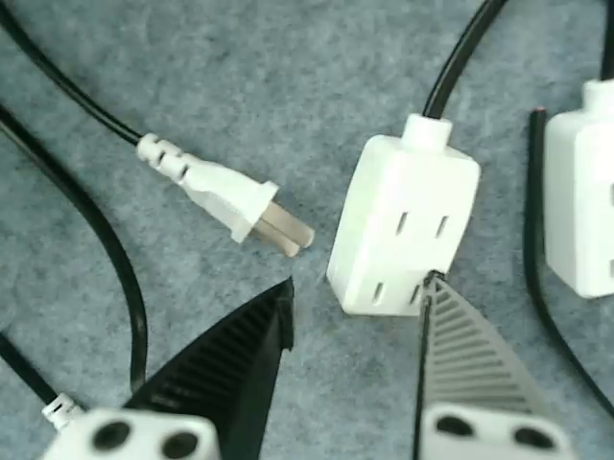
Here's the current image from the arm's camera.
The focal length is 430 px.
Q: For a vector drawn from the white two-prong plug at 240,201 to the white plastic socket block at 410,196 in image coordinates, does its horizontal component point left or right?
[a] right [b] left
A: [a]
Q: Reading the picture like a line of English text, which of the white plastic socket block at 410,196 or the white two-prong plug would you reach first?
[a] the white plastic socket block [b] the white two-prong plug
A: [b]
